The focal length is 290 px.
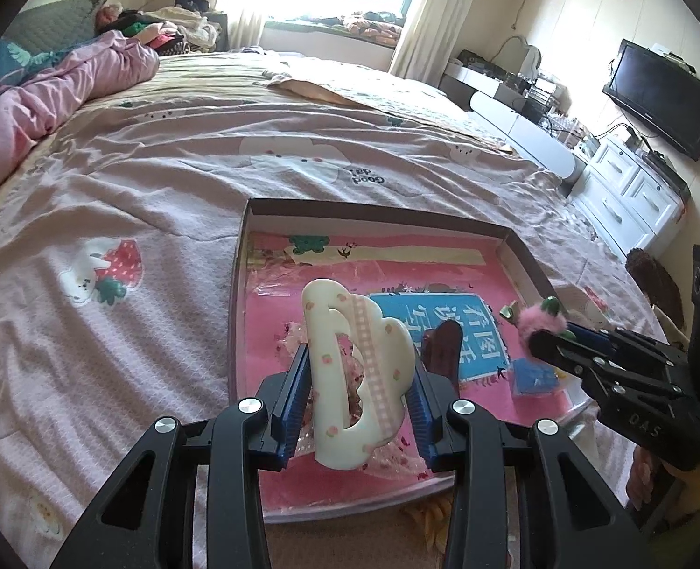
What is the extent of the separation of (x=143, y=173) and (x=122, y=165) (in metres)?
0.053

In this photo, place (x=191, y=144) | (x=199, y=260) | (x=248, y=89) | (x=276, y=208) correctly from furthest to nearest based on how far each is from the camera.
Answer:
(x=248, y=89), (x=191, y=144), (x=276, y=208), (x=199, y=260)

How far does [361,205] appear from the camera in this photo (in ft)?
0.834

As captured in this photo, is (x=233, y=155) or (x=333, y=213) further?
(x=233, y=155)

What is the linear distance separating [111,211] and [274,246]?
0.178 metres

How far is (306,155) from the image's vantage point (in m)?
0.358

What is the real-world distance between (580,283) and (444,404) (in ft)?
1.377

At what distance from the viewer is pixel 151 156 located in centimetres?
28.8

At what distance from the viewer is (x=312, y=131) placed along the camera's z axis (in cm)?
42.0

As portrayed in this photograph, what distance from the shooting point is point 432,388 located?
88 mm

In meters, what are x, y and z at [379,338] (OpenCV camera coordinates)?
(0.011, 0.020, 0.104)

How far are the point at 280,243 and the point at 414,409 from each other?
0.193 m

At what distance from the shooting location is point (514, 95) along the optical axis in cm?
151.1

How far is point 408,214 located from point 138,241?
254 mm

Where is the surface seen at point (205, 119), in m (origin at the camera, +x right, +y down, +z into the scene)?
(-0.233, -0.264, 0.363)

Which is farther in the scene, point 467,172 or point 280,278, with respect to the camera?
point 467,172

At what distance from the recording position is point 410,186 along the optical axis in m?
0.369

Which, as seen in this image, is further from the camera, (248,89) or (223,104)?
(248,89)

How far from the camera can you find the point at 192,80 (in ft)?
1.961

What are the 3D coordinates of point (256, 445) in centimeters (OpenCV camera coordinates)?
(-2.5, 4.3, 6.6)

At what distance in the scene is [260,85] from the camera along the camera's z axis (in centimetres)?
61.6

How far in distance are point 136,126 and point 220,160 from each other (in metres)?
0.217

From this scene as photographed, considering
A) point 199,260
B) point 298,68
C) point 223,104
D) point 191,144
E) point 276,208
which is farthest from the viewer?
point 298,68
